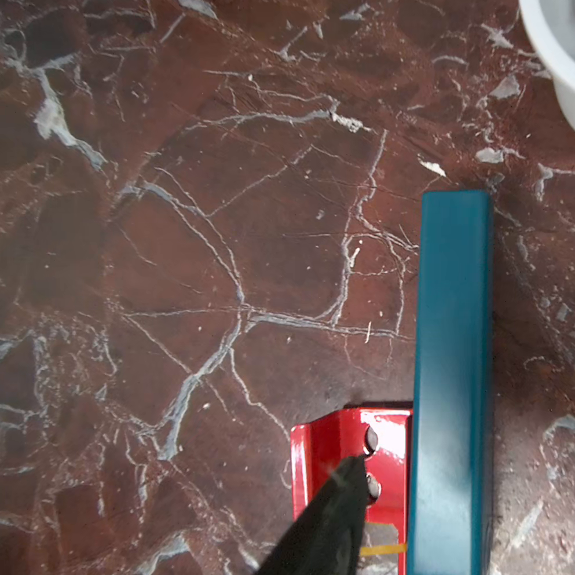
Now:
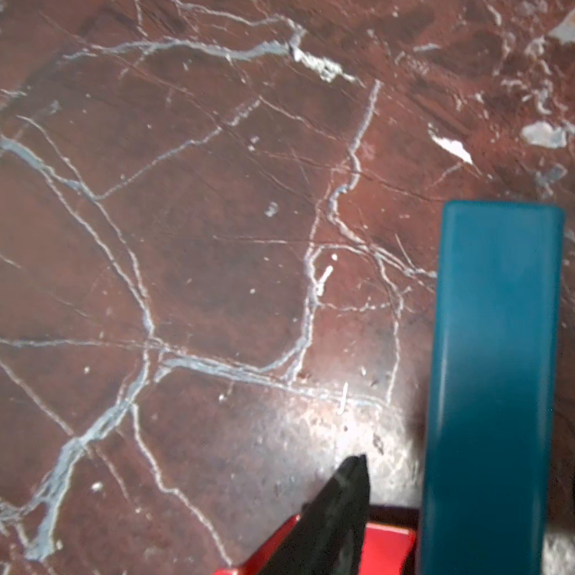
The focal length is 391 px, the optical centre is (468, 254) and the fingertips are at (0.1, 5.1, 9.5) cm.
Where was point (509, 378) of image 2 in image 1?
[462, 307]
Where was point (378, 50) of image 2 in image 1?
[385, 110]
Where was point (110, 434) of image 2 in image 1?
[215, 370]
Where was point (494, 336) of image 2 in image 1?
[452, 281]
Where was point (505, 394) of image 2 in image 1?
[460, 318]
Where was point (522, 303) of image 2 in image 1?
[468, 257]
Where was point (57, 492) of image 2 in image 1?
[179, 412]
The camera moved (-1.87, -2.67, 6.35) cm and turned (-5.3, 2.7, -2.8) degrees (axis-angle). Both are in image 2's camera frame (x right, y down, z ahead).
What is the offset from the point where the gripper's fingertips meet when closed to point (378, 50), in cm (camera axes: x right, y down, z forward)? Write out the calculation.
Same point in image 1: (385, 110)
Lens distortion: small, but non-square pixels can throw off triangulation
Depth: about 12.5 cm
Right of the camera: about -2.9 cm
Down from the camera: about -6.1 cm
From the fingertips = (right, down, depth) - fingertips = (-2.9, -6.1, 12.5) - (0.1, 5.1, 9.5) = (-3.0, -11.2, 3.0) cm
Between the fingers? no
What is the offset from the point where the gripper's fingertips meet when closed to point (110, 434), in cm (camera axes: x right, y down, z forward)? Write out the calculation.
Same point in image 1: (215, 370)
Lens distortion: small
Without the rotation = (215, 370) rotated by (5.3, -2.7, 2.8) degrees = (189, 322)
Parallax in y = 322 - 434 = -112 px
Pixels from centre = 322 - 254 = 68 px
Depth = (focal length * move down - pixels from centre * move ahead) / parallax = (391 * (-2.67) - 68 * 6.35) / (-112) = (-1043.97 - 431.8) / (-112) = -1475.77 / (-112) = 13.2 cm
Right of the camera: about -12.1 cm
Down from the camera: about 5.6 cm
From the fingertips = (right, down, depth) - fingertips = (-12.1, 5.6, 13.2) - (0.1, 5.1, 9.5) = (-12.2, 0.5, 3.7) cm
Between the fingers? no
